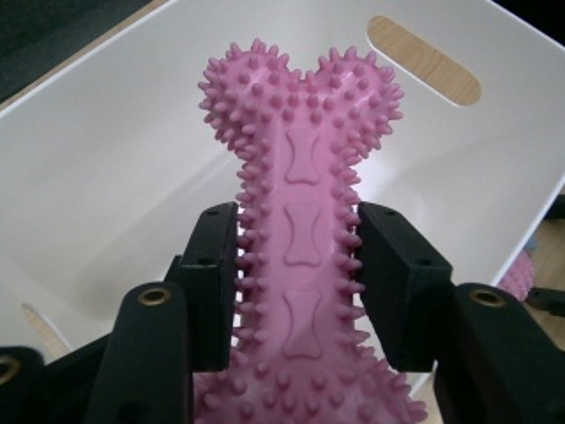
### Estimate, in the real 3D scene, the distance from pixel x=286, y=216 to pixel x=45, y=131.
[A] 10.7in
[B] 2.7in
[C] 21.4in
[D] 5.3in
D

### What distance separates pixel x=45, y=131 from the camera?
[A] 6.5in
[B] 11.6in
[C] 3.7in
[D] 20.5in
A

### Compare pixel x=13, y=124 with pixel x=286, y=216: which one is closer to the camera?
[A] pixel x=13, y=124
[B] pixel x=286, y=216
B

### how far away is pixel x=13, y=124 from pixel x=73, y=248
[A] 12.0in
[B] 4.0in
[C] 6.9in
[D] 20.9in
B

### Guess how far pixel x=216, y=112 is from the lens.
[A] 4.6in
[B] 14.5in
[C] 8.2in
A

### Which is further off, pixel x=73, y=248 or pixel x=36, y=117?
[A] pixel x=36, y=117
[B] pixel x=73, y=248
B

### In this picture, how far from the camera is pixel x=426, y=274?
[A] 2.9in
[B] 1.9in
A

